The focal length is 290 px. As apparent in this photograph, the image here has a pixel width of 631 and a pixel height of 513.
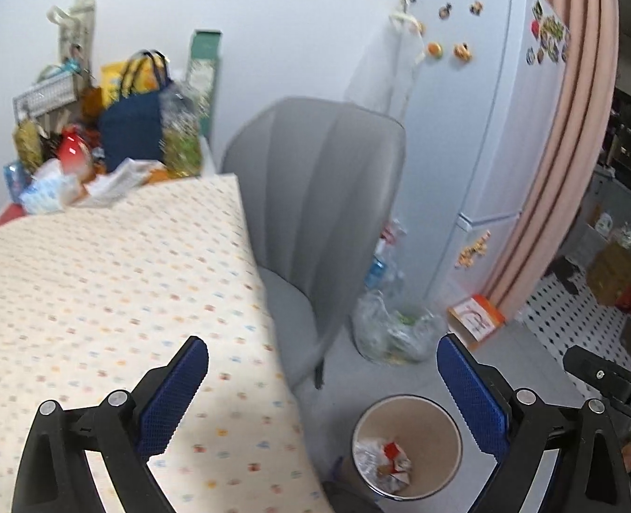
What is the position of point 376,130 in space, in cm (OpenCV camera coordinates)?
(12.2, -25.4, 53.5)

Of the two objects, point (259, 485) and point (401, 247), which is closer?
point (259, 485)

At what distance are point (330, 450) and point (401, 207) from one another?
38.45 inches

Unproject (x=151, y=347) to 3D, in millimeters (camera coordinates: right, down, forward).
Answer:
(-166, 92, 249)

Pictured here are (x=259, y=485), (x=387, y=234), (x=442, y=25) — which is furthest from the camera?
(x=387, y=234)

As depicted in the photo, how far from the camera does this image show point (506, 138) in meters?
0.690

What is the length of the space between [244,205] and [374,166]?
1.245 ft

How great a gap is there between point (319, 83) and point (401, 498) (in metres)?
1.238

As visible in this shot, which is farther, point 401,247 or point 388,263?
point 401,247

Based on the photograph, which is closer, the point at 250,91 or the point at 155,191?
the point at 155,191

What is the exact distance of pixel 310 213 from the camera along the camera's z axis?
67.6 cm

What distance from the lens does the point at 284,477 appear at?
17.4cm

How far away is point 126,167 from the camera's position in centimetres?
53.0

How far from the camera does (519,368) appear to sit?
41.87 inches

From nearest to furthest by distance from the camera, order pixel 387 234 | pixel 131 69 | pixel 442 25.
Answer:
pixel 131 69 → pixel 442 25 → pixel 387 234

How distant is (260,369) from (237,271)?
0.466ft

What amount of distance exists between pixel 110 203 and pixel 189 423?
45.7 cm

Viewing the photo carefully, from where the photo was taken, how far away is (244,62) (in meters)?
0.796

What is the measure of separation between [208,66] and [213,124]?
0.738 ft

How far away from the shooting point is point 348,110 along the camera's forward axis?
1.997ft

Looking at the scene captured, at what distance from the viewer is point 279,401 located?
23.0cm

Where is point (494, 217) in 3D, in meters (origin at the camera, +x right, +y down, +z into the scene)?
(0.673, -0.146, 0.932)

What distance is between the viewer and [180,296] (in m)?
0.308
